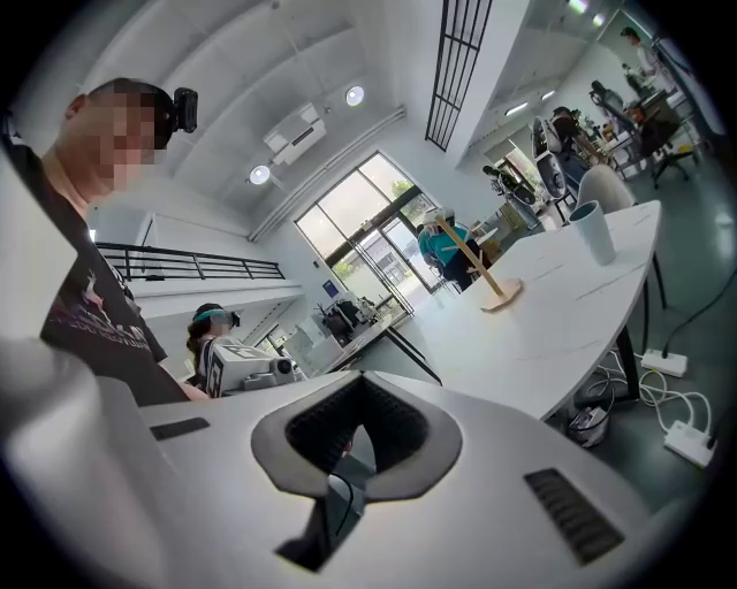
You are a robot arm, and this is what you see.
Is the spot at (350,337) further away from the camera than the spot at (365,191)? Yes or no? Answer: no
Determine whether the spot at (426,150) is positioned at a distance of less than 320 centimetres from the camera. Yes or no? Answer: no
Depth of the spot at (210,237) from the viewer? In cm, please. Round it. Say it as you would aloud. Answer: three hundred seven centimetres
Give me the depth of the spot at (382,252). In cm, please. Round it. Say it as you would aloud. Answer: four hundred seventy-nine centimetres
